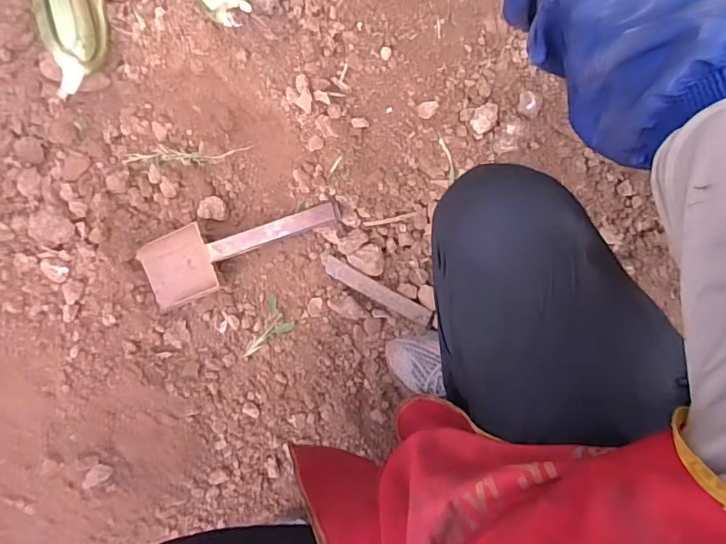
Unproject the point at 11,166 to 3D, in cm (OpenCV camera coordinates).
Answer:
(-46.7, -14.4, 71.4)

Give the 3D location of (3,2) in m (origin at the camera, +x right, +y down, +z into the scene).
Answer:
(-0.500, -0.379, 0.735)

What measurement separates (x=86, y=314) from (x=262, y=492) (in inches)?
13.29

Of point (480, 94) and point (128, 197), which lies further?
point (128, 197)

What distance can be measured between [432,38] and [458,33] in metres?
0.031

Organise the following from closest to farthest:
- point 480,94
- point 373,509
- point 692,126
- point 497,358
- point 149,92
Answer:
1. point 692,126
2. point 497,358
3. point 373,509
4. point 480,94
5. point 149,92

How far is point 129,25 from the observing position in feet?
2.243

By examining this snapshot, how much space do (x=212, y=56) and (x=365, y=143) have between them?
0.210m

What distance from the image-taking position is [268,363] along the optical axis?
694 mm

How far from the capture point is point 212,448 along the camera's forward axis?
697 mm

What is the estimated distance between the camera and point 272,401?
2.296 feet

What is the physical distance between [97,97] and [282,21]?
28.1cm

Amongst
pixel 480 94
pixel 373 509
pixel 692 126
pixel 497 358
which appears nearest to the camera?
pixel 692 126

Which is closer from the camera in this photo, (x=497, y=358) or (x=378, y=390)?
(x=497, y=358)

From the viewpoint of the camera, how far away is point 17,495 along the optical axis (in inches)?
28.31

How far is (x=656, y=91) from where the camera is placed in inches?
11.90

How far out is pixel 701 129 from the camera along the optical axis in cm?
28.0

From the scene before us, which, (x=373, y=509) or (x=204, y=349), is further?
(x=204, y=349)

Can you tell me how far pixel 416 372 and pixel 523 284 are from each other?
32.4cm

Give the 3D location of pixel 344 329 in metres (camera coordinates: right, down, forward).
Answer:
(-0.021, 0.074, 0.682)

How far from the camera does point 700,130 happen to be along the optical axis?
0.916 ft

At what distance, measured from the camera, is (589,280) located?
355mm

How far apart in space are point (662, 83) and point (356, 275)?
1.402 feet
